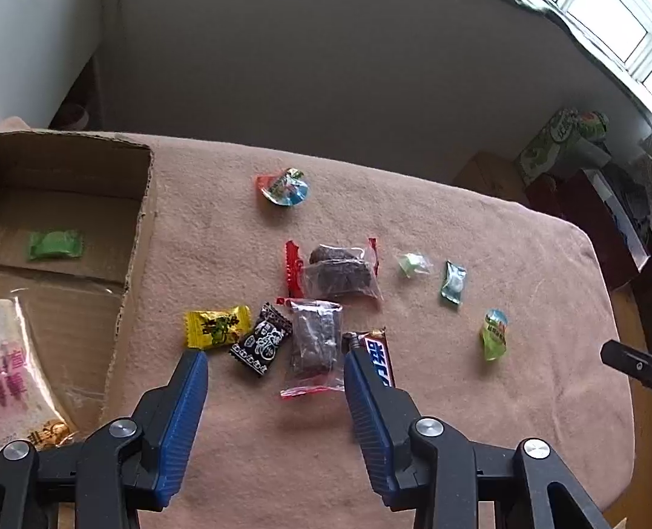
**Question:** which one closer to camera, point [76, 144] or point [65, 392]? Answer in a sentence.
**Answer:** Of the two, point [76, 144] and point [65, 392], the one nearest the camera is point [65, 392].

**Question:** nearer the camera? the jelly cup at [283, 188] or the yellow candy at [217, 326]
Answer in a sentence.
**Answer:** Looking at the jelly cup at [283, 188] and the yellow candy at [217, 326], the camera sits closer to the yellow candy.

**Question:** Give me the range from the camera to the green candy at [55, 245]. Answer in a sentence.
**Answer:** From the lens, the green candy at [55, 245] is about 223mm away.

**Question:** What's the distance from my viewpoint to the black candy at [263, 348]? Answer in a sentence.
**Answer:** Along the camera's viewing axis, the black candy at [263, 348] is 248mm out.

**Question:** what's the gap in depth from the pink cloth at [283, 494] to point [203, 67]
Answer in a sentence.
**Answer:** The camera's distance to point [203, 67] is greater than its distance to the pink cloth at [283, 494] by 449mm.

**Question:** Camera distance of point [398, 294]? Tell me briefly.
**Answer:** The camera is separated from point [398, 294] by 321mm.

